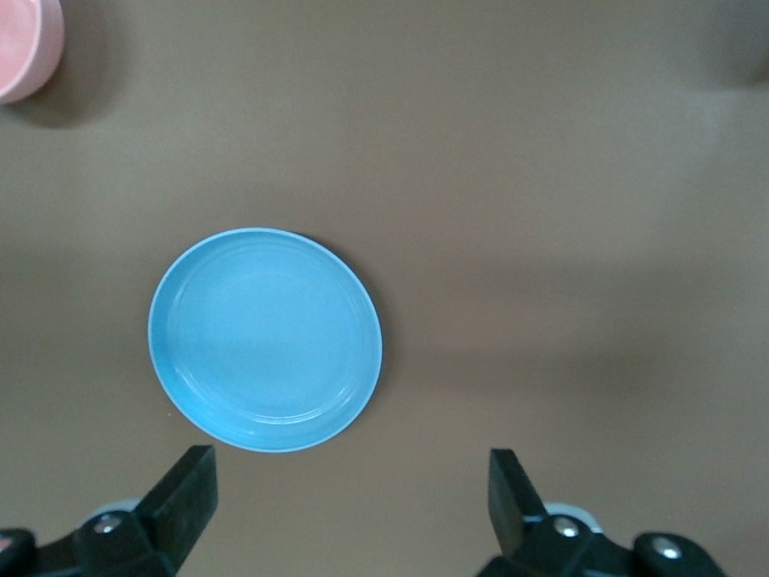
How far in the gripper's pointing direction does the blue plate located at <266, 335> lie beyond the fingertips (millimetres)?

249 mm

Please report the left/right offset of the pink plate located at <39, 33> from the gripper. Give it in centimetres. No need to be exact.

Left: 22 cm

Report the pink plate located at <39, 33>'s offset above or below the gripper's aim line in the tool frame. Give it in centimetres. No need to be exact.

Up: 22 cm

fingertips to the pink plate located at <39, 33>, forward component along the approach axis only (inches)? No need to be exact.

7 in

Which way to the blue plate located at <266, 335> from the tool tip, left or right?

Left

